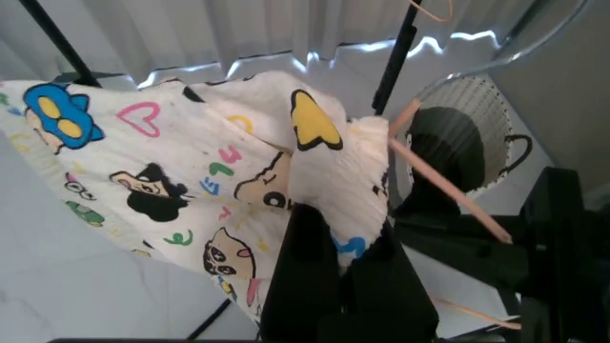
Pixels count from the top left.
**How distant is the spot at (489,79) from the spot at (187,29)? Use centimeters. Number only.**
154.9

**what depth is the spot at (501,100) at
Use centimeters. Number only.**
100.0

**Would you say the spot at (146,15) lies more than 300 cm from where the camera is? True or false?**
false

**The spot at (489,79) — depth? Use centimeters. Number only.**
163.8

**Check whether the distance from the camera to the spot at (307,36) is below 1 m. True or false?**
false

